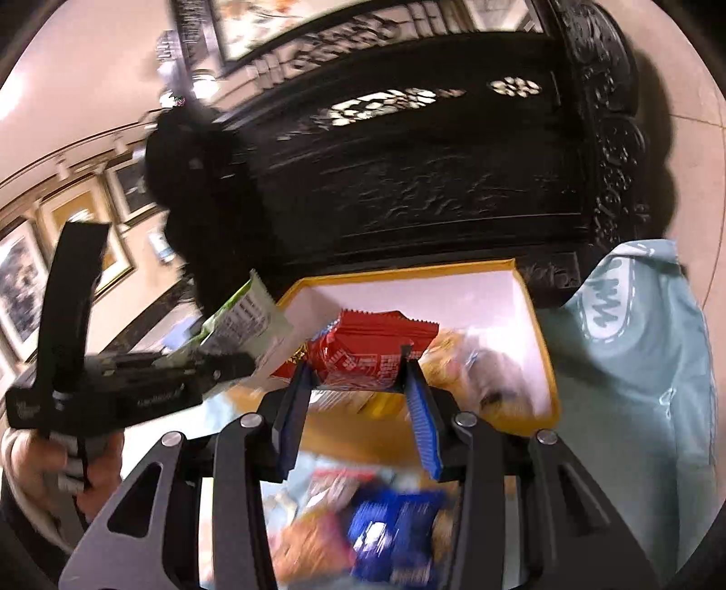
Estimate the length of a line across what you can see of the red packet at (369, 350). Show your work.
Actual size ~ 3.5 cm
Endpoints: (368, 390), (370, 312)
Size in pixels = sqrt((370 - 368)**2 + (390 - 312)**2) = 78 px
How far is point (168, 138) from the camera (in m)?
0.34
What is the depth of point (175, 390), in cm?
10.4
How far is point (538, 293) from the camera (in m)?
0.35
